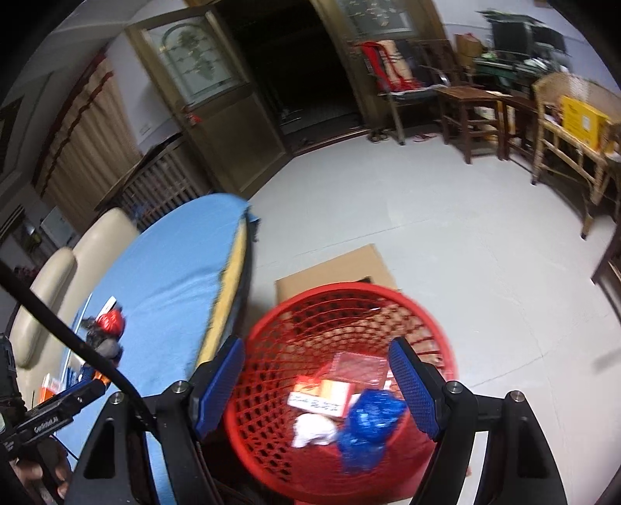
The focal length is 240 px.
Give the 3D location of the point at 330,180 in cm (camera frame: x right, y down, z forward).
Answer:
(12.7, -70.6, 171.8)

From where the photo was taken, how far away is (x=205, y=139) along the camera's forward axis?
1.53 metres

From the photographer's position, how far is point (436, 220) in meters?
1.07

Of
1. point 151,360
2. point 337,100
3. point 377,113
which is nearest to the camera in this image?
point 151,360

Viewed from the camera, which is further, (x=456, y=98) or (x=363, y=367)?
(x=456, y=98)

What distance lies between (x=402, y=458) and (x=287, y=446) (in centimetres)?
14.3

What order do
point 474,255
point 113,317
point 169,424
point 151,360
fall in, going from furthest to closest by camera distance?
point 474,255, point 113,317, point 151,360, point 169,424

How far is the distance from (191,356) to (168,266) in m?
0.26

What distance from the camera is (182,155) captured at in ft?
5.58

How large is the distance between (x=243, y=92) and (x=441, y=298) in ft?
7.39

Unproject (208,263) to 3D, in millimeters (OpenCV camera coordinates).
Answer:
(-162, -15, 341)

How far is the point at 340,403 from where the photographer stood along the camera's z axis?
26.7cm

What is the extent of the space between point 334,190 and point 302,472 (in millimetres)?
1638

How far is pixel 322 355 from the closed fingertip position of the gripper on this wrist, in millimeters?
229

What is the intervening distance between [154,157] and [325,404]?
2293mm

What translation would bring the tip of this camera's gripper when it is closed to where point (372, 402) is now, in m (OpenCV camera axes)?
(0.068, 0.114, 0.116)

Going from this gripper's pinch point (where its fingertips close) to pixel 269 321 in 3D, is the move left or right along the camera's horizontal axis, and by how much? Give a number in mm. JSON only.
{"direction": "left", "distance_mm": 56}

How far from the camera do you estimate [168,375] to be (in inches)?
8.87

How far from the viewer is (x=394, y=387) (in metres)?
0.28

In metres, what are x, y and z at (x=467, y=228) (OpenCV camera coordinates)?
(0.736, -0.220, 0.963)

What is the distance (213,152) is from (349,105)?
2.34 m

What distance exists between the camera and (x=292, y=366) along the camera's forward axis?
0.32 m

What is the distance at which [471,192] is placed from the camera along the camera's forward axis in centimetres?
109.3

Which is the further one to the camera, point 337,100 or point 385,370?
point 337,100

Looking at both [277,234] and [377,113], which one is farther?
[377,113]

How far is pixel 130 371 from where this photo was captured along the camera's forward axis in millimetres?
257

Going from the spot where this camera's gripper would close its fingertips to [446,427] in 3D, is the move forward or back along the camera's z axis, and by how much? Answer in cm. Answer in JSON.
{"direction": "back", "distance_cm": 7.5}
